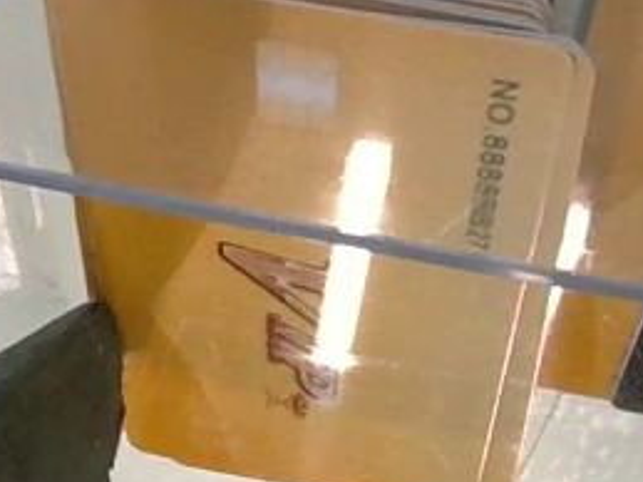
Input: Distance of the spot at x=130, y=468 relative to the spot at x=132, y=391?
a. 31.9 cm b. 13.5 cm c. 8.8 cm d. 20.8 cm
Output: c
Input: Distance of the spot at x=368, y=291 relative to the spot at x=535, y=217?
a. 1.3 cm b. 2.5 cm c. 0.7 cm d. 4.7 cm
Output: b
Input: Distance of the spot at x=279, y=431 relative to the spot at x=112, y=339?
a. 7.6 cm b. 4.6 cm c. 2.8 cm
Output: c
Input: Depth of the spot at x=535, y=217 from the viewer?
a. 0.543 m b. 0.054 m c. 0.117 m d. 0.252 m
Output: c
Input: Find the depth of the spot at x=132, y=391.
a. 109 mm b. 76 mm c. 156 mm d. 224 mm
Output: c
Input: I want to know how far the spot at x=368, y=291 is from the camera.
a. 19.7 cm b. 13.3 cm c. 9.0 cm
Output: b
